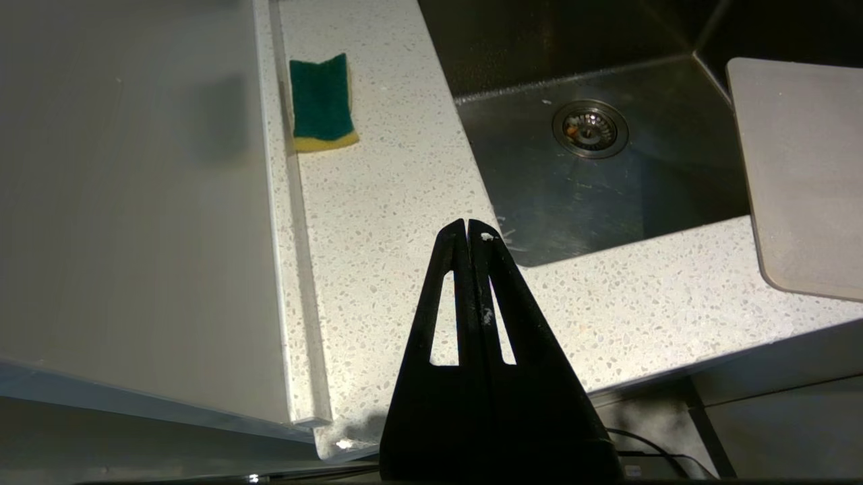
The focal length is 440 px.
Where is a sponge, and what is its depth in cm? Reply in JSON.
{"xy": [321, 104], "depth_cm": 39.9}
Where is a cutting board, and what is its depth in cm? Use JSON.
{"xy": [795, 174], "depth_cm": 39.7}
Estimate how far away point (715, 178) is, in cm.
61.5
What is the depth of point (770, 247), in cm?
36.1
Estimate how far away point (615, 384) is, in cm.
31.1
